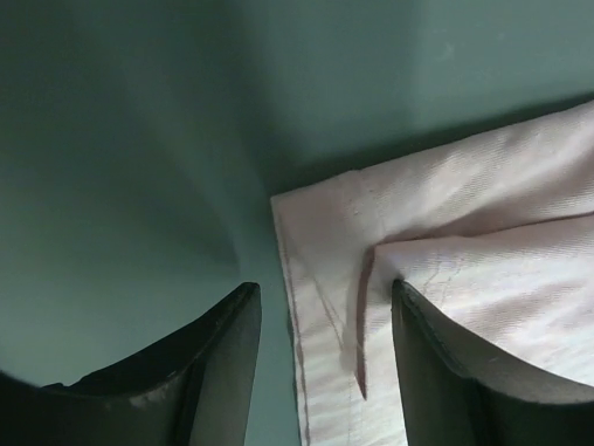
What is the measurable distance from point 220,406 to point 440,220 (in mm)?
85

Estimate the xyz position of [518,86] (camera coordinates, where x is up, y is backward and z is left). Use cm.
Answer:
(3.8, -12.3, -6.1)

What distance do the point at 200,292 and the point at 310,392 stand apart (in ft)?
0.253

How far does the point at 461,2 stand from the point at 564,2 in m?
0.027

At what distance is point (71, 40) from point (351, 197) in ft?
0.256

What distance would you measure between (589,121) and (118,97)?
12.8cm

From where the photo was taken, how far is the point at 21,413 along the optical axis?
0.132 feet

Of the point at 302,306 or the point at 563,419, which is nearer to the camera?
the point at 563,419

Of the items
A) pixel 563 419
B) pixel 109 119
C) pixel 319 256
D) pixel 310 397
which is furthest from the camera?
pixel 310 397

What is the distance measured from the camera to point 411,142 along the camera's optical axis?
0.130 metres

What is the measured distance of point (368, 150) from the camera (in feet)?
0.429

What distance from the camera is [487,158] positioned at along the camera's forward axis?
12.8cm

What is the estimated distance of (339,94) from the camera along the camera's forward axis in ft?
0.393

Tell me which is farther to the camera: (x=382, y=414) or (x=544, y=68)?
(x=382, y=414)

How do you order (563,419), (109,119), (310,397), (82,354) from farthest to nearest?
(310,397), (82,354), (109,119), (563,419)

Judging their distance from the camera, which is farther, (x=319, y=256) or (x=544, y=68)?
(x=319, y=256)

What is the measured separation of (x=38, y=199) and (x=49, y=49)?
43mm

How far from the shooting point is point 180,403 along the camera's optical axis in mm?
71

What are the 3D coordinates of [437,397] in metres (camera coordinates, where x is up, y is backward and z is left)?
(-0.033, -0.083, -0.026)

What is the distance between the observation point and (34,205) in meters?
0.131

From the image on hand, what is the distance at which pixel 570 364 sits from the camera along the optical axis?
20.9cm

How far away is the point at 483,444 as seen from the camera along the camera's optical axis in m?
0.058

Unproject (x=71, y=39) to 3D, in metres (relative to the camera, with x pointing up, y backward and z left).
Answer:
(0.041, -0.105, 0.050)
